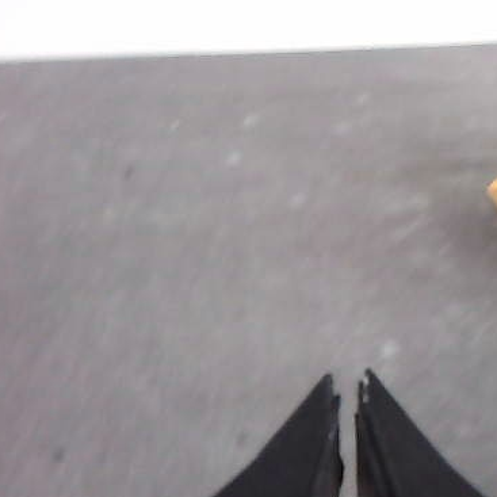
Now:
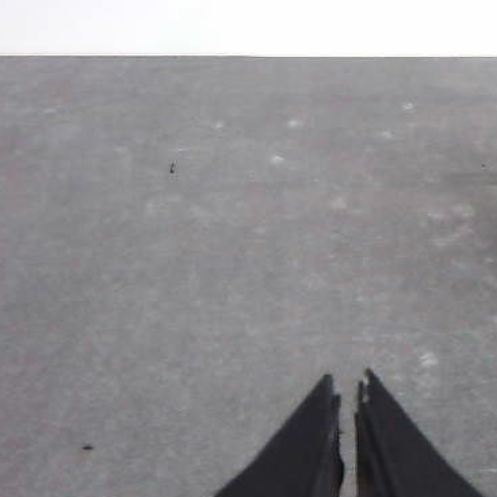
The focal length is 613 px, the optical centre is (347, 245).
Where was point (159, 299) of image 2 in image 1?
[123, 306]
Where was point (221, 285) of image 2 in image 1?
[185, 287]
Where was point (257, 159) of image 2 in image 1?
[215, 159]
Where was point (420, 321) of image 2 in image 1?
[381, 313]
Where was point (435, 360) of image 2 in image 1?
[396, 349]
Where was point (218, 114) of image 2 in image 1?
[174, 114]
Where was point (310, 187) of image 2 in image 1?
[269, 185]
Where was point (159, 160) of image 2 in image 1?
[115, 165]
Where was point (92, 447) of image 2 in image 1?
[65, 455]
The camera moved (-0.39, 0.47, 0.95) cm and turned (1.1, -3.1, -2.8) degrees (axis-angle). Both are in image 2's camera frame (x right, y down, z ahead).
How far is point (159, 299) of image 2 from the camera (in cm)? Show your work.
In image 1: (123, 306)
Lens distortion: small
Without the rotation = (123, 306) rotated by (-1.1, 3.1, 2.8) degrees = (157, 307)
Shift in y = 307 - 299 = 8 px, too small to triangulate
Estimated depth ≈ 32.4 cm
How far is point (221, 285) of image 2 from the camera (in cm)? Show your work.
In image 1: (185, 287)
Lens distortion: small
Without the rotation = (185, 287) rotated by (-1.1, 3.1, 2.8) degrees = (218, 291)
Shift in y = 291 - 285 = 6 px, too small to triangulate
Estimated depth ≈ 33.6 cm
